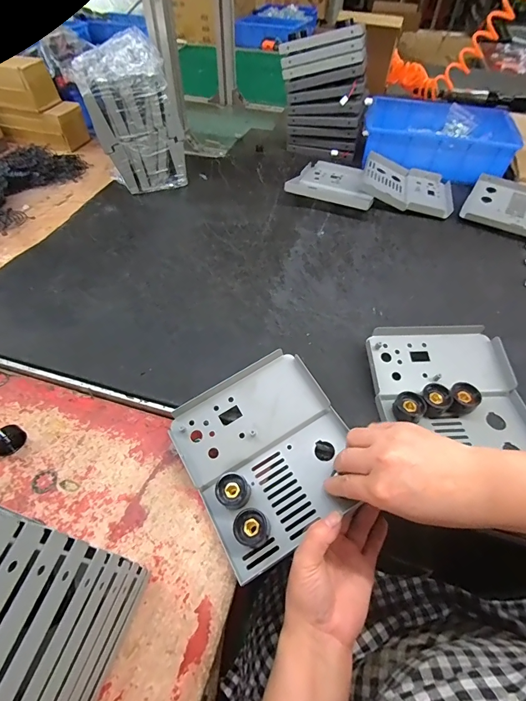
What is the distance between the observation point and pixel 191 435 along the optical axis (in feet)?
1.230

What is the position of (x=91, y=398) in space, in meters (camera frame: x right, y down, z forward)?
(-0.201, 0.056, 0.423)

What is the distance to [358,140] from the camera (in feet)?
2.553

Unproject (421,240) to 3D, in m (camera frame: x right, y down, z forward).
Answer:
(0.268, -0.185, 0.610)

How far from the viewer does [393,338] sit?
1.416ft

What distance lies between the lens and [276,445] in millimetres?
371

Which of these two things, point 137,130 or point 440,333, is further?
point 137,130

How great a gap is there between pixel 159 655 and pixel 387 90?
1383 millimetres

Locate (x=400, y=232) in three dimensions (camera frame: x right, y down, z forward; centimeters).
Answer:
(23.6, -20.4, 62.2)

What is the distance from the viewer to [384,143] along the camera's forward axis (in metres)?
0.734

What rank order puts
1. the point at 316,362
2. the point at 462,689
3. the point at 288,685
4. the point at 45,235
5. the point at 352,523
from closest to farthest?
the point at 462,689 < the point at 288,685 < the point at 352,523 < the point at 316,362 < the point at 45,235

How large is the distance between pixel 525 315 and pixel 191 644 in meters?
0.557

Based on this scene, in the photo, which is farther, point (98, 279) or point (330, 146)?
point (330, 146)

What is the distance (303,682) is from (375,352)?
0.304 m

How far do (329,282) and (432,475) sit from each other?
0.334 m

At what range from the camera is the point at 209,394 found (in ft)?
1.270

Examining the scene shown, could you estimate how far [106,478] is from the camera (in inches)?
14.39

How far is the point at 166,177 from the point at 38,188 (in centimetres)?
26.3

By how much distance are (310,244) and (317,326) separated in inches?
7.38

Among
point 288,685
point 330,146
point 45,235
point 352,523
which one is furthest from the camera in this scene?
point 330,146

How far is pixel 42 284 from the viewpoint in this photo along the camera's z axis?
20.73 inches

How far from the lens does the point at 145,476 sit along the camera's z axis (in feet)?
1.211

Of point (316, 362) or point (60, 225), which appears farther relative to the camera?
point (60, 225)
